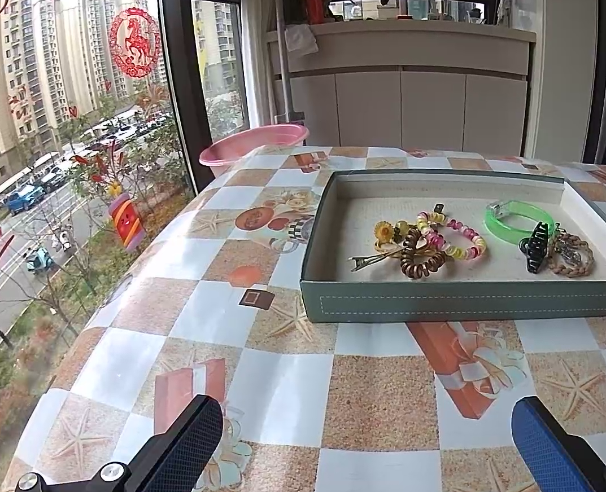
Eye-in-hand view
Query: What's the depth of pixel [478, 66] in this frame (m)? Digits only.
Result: 1.237
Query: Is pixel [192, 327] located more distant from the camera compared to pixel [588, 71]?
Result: Nope
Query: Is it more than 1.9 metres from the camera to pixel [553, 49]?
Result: Nope
